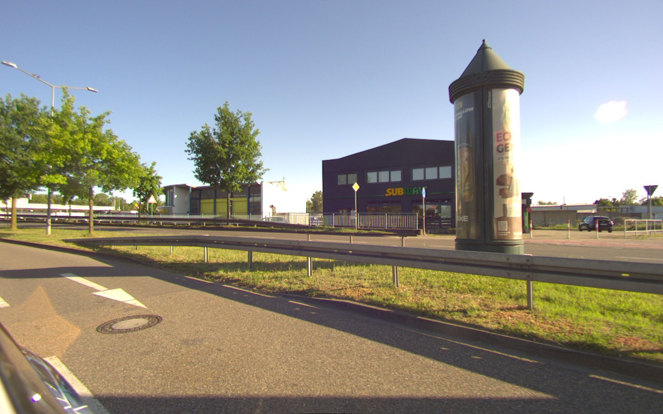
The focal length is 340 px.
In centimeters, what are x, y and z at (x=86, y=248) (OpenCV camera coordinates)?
(-949, 165, 1364)

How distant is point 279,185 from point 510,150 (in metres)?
43.8

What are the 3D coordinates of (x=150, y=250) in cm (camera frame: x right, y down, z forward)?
(-645, 159, 1264)

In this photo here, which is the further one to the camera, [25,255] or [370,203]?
[370,203]

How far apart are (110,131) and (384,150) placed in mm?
22244

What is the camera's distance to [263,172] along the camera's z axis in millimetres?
28836

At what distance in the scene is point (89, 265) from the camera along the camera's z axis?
10.2 metres

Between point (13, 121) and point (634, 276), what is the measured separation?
3408cm

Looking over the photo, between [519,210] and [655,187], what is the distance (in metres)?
22.3

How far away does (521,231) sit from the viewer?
794 cm

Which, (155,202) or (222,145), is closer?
(222,145)

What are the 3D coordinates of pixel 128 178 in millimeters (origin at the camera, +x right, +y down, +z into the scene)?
(-11552, -1535, 20167)

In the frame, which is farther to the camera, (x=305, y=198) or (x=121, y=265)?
(x=305, y=198)

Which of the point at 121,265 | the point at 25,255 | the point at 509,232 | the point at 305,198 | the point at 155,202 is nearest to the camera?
the point at 509,232

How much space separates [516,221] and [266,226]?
64.4 feet

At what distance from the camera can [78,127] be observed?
18.4 metres

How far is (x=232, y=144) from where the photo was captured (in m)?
28.5

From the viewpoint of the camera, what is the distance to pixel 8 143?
22.6 metres

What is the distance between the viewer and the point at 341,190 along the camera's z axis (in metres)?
35.0

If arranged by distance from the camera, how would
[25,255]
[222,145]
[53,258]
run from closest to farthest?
[53,258], [25,255], [222,145]

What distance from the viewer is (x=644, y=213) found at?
226 feet

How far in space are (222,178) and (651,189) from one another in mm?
31148

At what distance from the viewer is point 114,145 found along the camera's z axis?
21711mm
